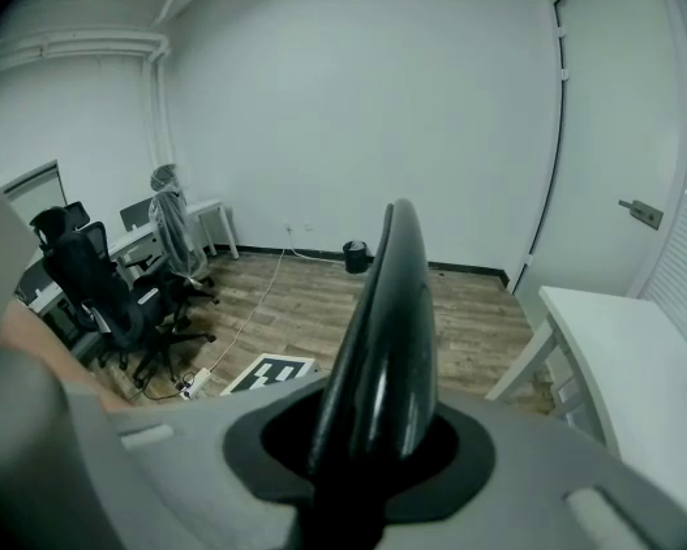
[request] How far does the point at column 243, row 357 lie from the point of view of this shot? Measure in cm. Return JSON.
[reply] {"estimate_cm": 115.5}
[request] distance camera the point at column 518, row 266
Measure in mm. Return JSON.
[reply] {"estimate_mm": 1294}
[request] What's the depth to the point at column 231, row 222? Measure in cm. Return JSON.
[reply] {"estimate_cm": 228.7}
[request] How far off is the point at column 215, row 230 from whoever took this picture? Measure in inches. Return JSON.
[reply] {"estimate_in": 93.8}
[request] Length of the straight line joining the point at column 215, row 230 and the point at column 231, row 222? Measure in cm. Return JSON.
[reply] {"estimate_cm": 31.7}
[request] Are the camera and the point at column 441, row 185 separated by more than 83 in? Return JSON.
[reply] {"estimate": false}
